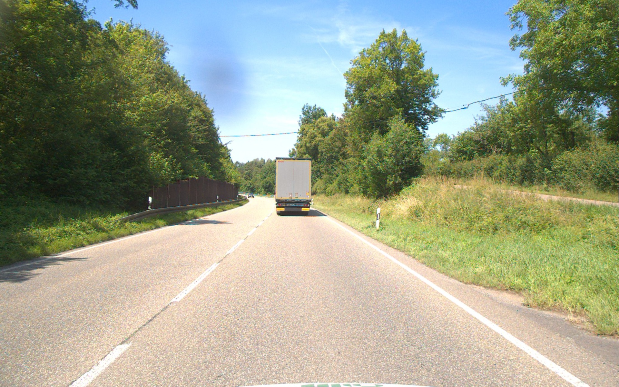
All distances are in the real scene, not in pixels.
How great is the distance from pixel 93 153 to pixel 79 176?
92.1 inches

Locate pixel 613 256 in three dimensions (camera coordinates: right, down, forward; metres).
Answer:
(4.79, 1.01, 8.35)

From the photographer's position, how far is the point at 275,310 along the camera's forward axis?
271 inches

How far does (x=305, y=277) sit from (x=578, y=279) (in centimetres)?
449

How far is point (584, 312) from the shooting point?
22.8 feet

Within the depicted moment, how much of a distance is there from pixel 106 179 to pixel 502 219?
19607 millimetres

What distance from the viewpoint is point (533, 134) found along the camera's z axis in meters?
36.9

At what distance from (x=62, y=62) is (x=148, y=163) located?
10335mm

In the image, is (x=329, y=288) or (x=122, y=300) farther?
(x=329, y=288)

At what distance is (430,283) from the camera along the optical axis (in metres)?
9.06

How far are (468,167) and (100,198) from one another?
115ft

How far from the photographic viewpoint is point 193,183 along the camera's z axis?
45.8 m

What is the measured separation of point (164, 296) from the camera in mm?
7628

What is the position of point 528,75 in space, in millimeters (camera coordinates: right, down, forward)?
(13535, -6916, 32952)

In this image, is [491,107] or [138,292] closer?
[138,292]

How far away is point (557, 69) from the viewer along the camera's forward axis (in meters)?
30.1

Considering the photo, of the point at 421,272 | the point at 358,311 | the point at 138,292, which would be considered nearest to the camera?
the point at 358,311

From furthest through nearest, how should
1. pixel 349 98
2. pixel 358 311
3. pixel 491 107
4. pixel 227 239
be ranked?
1. pixel 491 107
2. pixel 349 98
3. pixel 227 239
4. pixel 358 311

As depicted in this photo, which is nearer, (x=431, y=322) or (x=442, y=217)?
(x=431, y=322)

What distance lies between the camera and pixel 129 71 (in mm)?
29945

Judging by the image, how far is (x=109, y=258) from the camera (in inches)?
479

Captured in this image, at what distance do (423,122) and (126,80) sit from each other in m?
30.5

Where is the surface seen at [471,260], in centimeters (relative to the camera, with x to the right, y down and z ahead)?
(322, 138, 1070)
